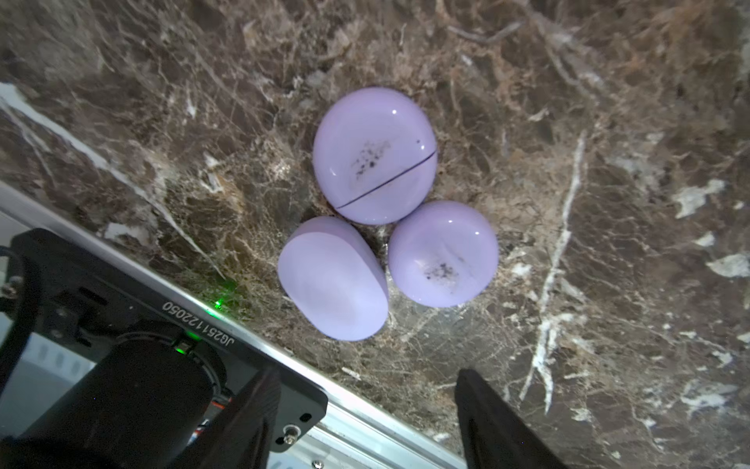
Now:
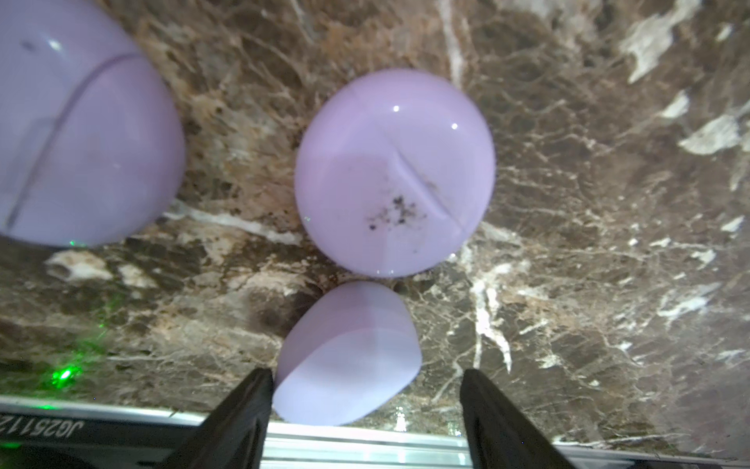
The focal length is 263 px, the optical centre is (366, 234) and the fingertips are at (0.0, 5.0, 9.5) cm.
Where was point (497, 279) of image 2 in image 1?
[560, 324]
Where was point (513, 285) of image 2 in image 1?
[570, 332]
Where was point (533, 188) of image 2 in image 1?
[601, 265]
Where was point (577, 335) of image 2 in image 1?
[610, 395]
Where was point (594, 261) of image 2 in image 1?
[634, 333]
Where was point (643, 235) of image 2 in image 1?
[675, 323]
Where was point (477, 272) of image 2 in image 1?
[547, 314]
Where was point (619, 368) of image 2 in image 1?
[641, 446]
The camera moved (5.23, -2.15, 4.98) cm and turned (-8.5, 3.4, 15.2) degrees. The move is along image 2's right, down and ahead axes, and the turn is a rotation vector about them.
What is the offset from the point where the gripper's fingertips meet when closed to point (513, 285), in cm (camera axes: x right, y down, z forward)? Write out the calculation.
Same point in image 1: (570, 332)
Lens distortion: small, but non-square pixels can throw off triangulation
Depth by eye ≈ 11.0 cm
Right of the camera = (x - centre x) · depth / focal length = (513 - 366) · 11.0 / 263 = 6.1 cm
Down from the camera = (y - centre y) · depth / focal length = (285 - 234) · 11.0 / 263 = 2.1 cm
From the fingertips = (right, down, depth) - fingertips = (6.1, 2.1, 11.0) - (0.0, 5.0, 9.5) = (6.1, -2.9, 1.5) cm
Is that point where the fingertips would close? no
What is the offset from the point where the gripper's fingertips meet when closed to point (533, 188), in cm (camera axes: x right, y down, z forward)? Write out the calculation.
Same point in image 1: (601, 265)
Lens distortion: small
With the camera's turn undone = (601, 265) rotated by (8.5, -3.4, -15.2) degrees = (572, 168)
Shift in x = 572 - 533 = 39 px
Pixels from centre = 572 - 366 = 206 px
Depth = (focal length · move right - pixels from centre · move ahead) / shift = (263 · 5.23 - 206 · 4.98) / 39 = (1375.49 - 1025.88) / 39 = 349.61 / 39 = 9.0 cm
Right of the camera ≈ 5.7 cm
Down from the camera ≈ -1.4 cm
From the fingertips = (right, down, depth) - fingertips = (5.7, -1.4, 9.0) - (0.0, 5.0, 9.5) = (5.7, -6.4, -0.5) cm
Is that point where the fingertips would close? no
